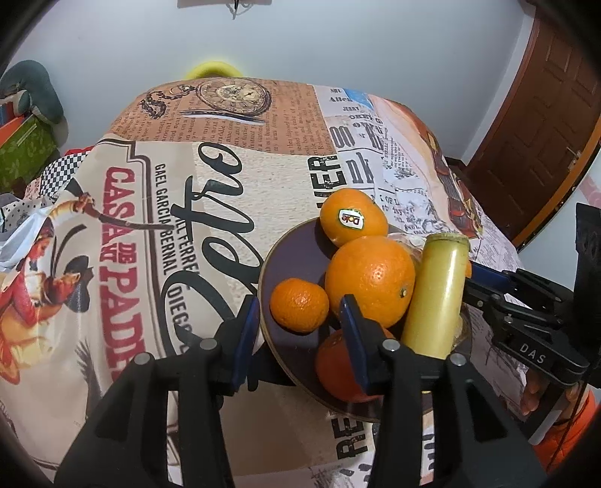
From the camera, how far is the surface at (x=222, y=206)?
Depth: 22.2 centimeters.

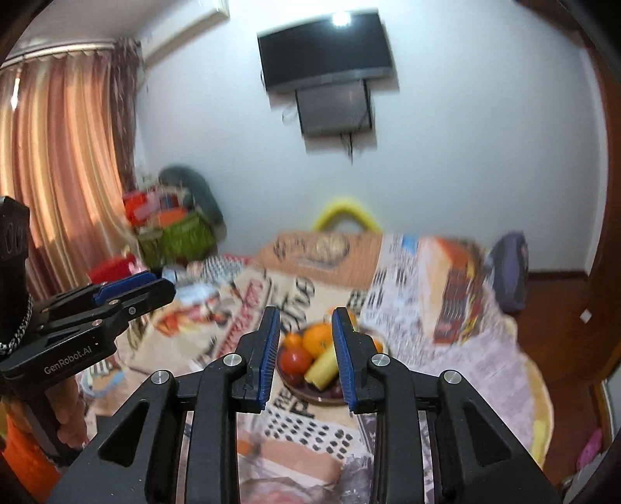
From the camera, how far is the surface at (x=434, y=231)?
Depth: 128.8 centimeters.

